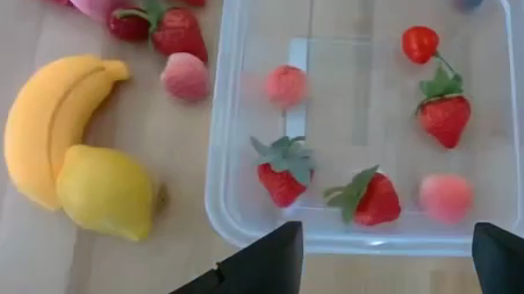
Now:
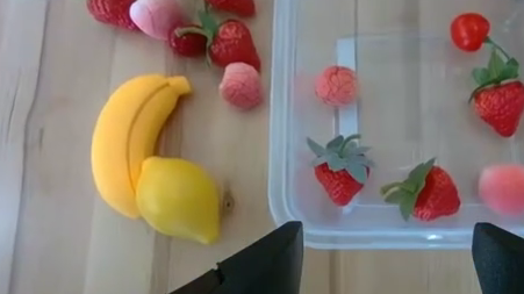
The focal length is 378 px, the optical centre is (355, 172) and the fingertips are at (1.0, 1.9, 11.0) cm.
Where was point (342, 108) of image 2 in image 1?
[290, 109]
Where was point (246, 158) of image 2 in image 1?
[185, 153]
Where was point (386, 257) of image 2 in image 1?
[325, 262]
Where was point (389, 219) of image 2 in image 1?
[331, 223]
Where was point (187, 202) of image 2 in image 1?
[117, 196]
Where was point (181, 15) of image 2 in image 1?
out of view
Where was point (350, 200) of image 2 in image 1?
[292, 202]
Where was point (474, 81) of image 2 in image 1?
[421, 93]
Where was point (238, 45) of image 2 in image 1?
[184, 35]
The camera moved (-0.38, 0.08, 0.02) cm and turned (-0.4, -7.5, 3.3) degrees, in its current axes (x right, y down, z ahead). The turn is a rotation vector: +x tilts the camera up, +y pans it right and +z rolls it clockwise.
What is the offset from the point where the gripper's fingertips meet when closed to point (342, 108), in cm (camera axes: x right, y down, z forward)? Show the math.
Same point in image 1: (290, 109)
Lens distortion: small
Corrected for the turn = (290, 109) rotated by (0.4, 7.5, -3.3) degrees = (337, 110)
Parallax in x = 337 - 342 = -5 px, too small to triangulate
Depth by eye: about 25.6 cm
Right of the camera = (x - centre x) * depth / focal length = (342 - 355) * 25.6 / 378 = -0.9 cm
Down from the camera = (y - centre y) * depth / focal length = (108 - 172) * 25.6 / 378 = -4.3 cm
Offset = (right, down, depth) - fingertips = (-0.9, -4.3, 25.6) - (1.0, 1.9, 11.0) = (-1.9, -6.2, 14.6) cm
Between the fingers? no
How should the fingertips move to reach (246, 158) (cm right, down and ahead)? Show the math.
Same point in image 1: (185, 153)
Lens distortion: small
Corrected for the turn = (185, 153) rotated by (0.4, 7.5, -3.3) degrees = (241, 159)
Parallax in x = 241 - 246 = -5 px, too small to triangulate
Depth by eye: about 25.3 cm
Right of the camera = (x - centre x) * depth / focal length = (246 - 355) * 25.3 / 378 = -7.3 cm
Down from the camera = (y - centre y) * depth / focal length = (158 - 172) * 25.3 / 378 = -0.9 cm
Offset = (right, down, depth) - fingertips = (-7.3, -0.9, 25.3) - (1.0, 1.9, 11.0) = (-8.3, -2.8, 14.3) cm
Between the fingers? no
